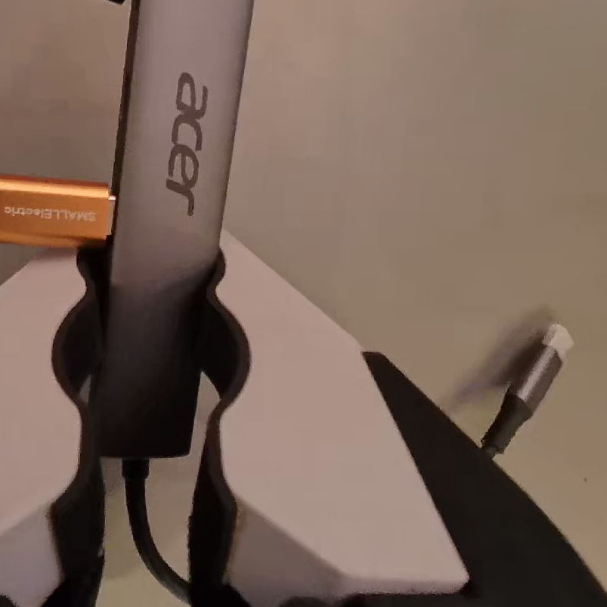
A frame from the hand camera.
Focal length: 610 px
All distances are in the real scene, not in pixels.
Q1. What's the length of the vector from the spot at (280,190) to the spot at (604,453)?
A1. 13.8 centimeters

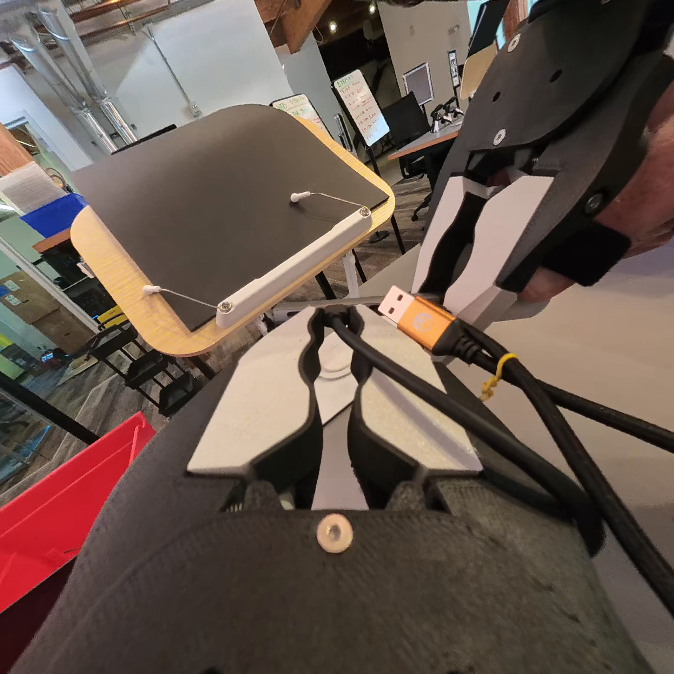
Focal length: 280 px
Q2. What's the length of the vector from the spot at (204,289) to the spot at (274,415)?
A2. 25.8 centimeters

